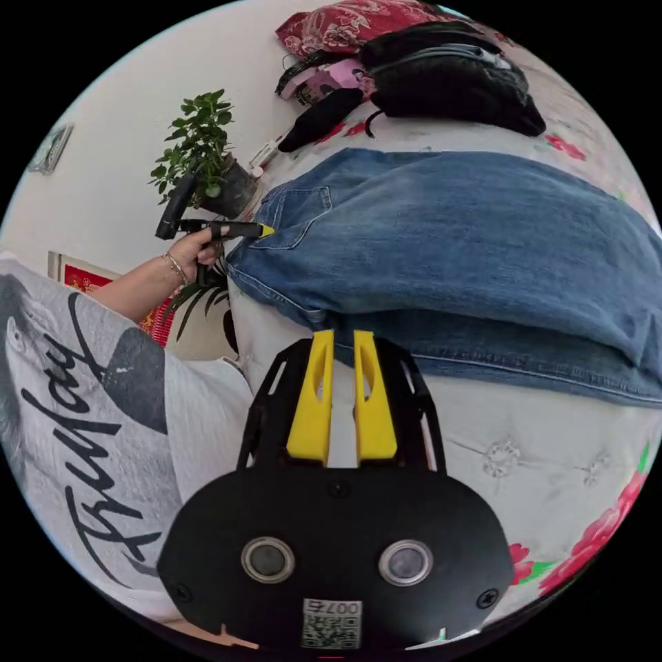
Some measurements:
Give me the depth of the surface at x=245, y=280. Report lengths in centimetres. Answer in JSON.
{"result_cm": 38.9}
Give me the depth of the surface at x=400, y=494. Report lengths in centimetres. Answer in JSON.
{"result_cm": 4.1}
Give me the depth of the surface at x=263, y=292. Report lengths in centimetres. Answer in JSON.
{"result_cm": 33.9}
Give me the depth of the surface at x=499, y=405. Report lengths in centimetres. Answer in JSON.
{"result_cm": 13.3}
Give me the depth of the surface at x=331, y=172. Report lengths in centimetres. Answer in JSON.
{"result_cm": 31.4}
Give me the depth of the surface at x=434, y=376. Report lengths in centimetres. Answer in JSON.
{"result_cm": 18.0}
